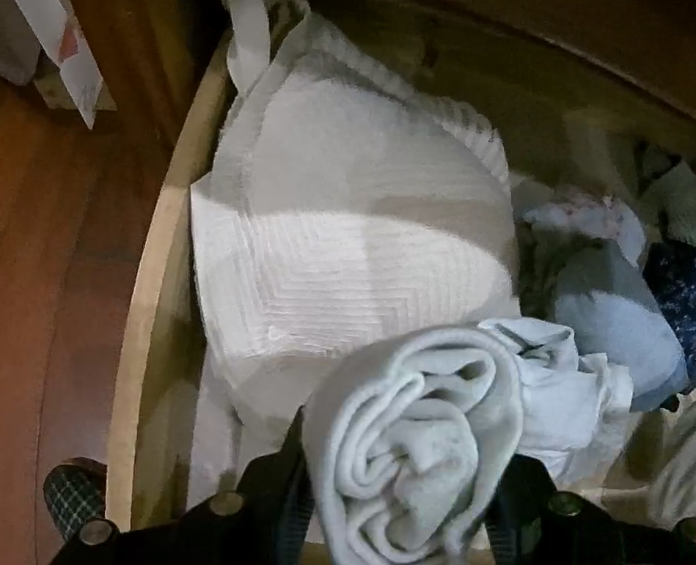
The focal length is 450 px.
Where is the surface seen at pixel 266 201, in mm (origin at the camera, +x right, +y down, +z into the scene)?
(-29, -29, 158)

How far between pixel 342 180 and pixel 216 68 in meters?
0.069

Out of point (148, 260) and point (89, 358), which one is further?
point (89, 358)

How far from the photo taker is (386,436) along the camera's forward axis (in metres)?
0.089

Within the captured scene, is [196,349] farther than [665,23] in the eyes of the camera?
Yes

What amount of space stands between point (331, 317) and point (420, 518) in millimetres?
88

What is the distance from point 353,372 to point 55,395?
0.473 metres

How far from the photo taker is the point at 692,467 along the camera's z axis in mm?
153

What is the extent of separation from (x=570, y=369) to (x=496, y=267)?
5.0 cm

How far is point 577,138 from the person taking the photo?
258mm

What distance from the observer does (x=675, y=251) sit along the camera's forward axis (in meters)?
0.218

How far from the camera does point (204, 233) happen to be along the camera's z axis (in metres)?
0.154

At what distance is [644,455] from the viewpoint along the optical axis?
22.5 centimetres

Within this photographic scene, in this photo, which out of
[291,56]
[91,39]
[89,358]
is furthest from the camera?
[89,358]

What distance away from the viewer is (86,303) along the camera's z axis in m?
0.443

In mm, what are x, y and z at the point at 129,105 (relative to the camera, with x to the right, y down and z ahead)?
(-95, -75, 166)

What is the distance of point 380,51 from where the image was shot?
0.795 ft

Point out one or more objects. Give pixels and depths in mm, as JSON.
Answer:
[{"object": "white roll", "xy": [414, 457], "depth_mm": 87}]
